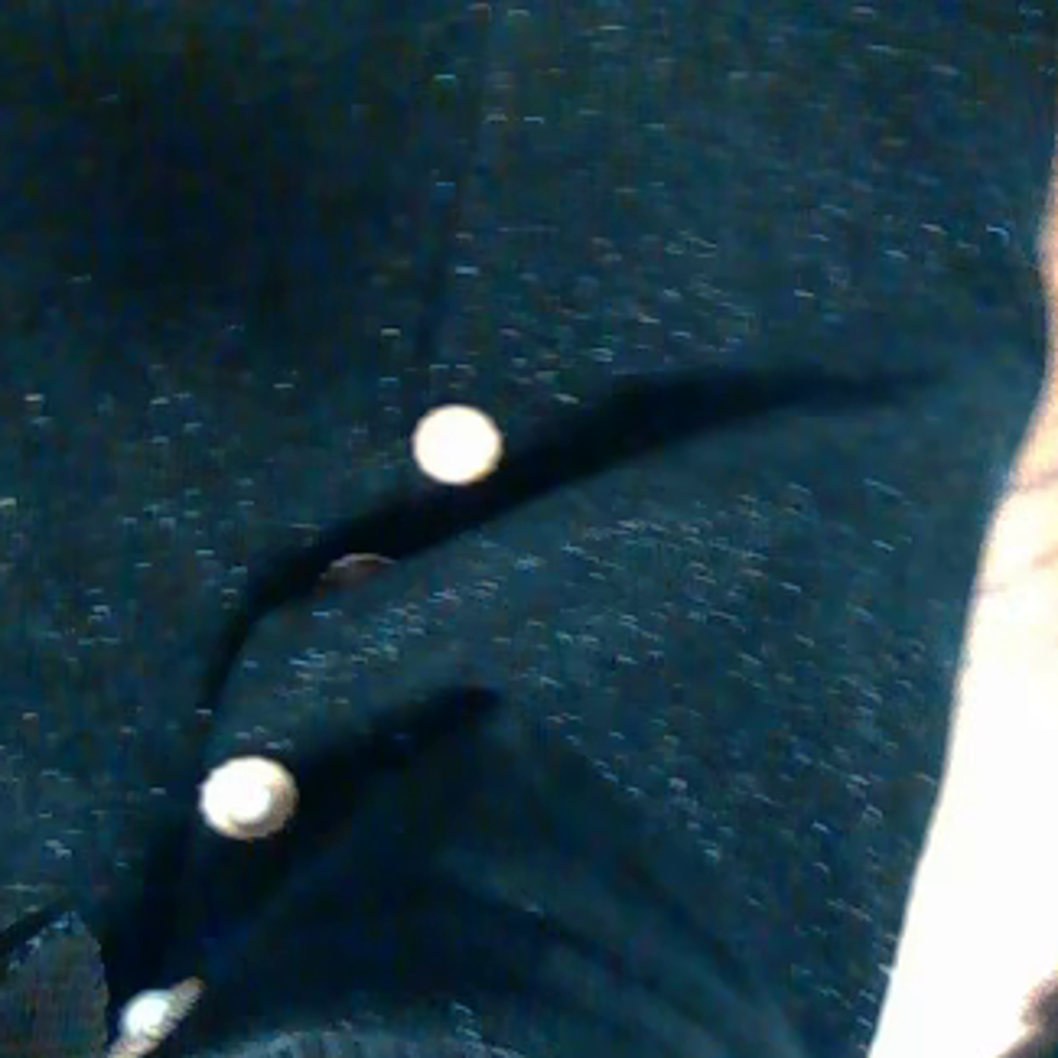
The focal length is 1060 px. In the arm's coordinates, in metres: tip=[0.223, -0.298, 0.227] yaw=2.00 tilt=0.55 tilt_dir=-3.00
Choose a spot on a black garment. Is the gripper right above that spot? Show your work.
Black garment: pixel (21, 281)
Going straight down, the gripper lands at: (442, 770)
Gap right in the picture ≈ -0.120 m
Gap up in the picture ≈ 0.134 m
Picture right, in the arm's axes = (cos(yaw), sin(yaw)) = (cos(2.00), sin(2.00)) = (-0.416, 0.909)
Picture up, in the arm's axes = (-sin(yaw), cos(yaw)) = (-0.909, -0.416)
Move = gap right × picture right + gap up × picture up = -0.120 × (-0.416, 0.909) + 0.134 × (-0.909, -0.416) = (-0.072, -0.165) m
Goal = tip + move = (0.223, -0.298) + (-0.072, -0.165) = (0.151, -0.463) m
Length of the move = √((-0.072)² + (-0.165)²) = 0.180 m
Lined up (within 0.02 m)? 0.180 ≥ 0.02, so no
